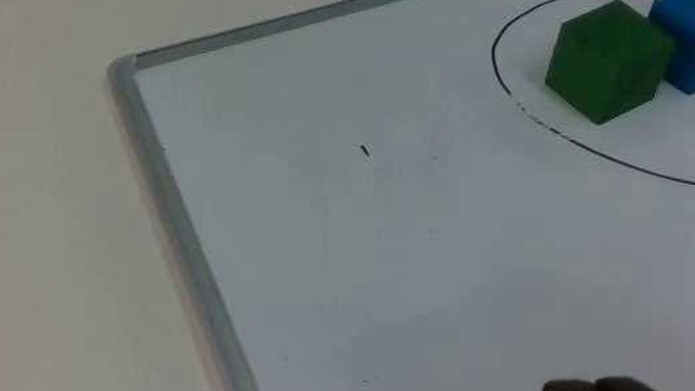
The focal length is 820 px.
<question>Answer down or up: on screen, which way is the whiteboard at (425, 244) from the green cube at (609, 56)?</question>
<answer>Down</answer>
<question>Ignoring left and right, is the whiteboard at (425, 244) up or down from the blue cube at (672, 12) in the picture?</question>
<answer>Down</answer>
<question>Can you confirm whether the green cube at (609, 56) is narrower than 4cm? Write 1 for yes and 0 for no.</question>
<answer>0</answer>
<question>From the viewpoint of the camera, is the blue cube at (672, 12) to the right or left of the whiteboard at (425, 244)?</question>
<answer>Right</answer>
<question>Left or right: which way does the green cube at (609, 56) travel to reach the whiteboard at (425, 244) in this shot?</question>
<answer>Left</answer>
